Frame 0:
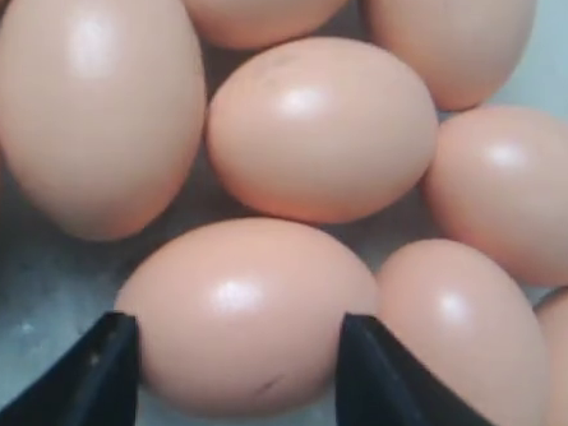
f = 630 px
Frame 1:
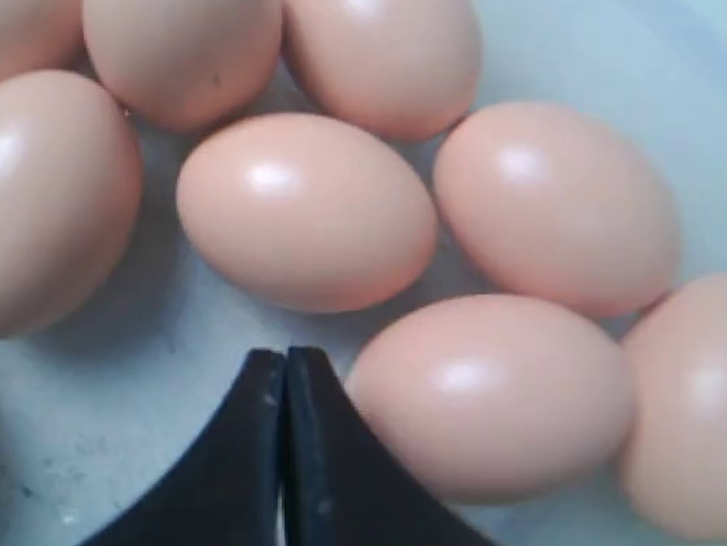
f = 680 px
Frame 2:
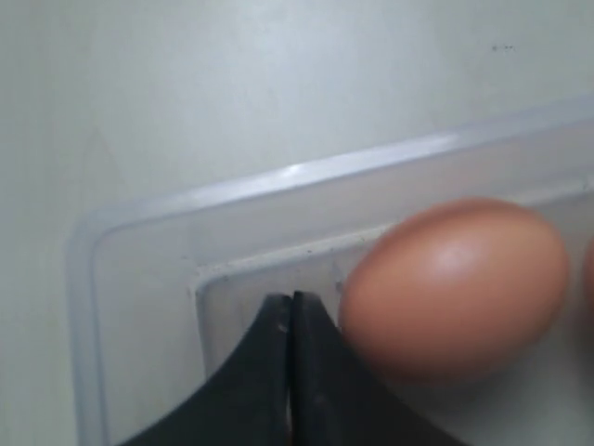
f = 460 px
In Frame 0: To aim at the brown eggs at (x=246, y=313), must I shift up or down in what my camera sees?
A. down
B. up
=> B
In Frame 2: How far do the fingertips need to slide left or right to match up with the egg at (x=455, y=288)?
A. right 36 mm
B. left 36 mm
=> A
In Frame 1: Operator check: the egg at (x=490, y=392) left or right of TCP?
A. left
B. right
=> B
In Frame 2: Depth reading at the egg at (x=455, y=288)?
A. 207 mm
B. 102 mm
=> B
